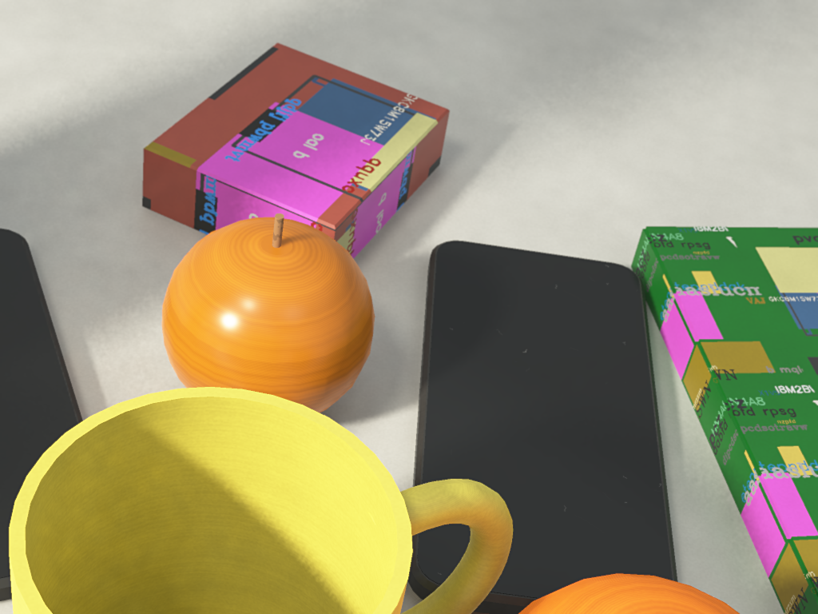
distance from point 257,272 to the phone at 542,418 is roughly 0.10 m
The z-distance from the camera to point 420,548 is 0.38 m.
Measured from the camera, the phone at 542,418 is 0.42 m away.
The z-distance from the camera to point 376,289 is 0.47 m.
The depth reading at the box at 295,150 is 0.48 m.
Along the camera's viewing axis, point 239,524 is 0.34 m out.
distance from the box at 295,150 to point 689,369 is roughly 0.15 m
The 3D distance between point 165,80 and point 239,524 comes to 0.26 m.
